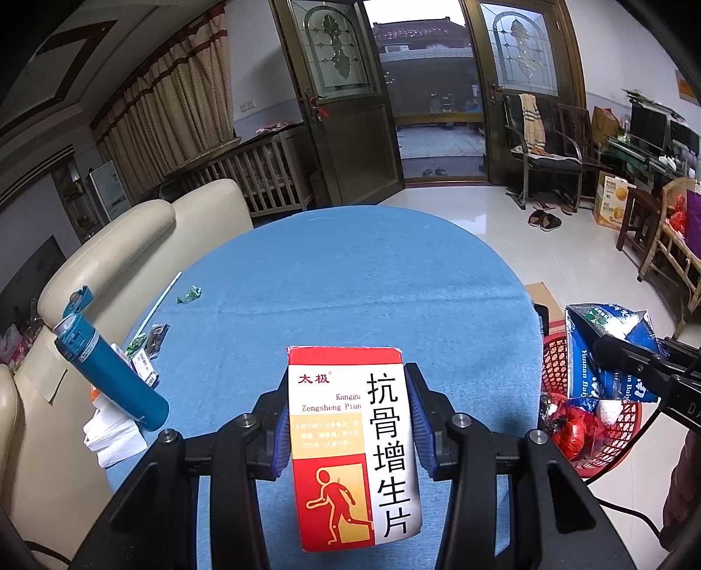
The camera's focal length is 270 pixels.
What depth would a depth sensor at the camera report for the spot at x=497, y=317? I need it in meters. The spot at x=497, y=317 sits about 0.33 m away.
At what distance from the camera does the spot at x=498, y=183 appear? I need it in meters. Roughly 2.15 m from the viewpoint.
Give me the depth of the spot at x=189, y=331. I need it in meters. 0.46 m or so.
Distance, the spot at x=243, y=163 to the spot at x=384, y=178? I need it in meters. About 1.23 m.
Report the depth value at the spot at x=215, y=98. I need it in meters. The spot at x=215, y=98 sits about 1.97 m away.
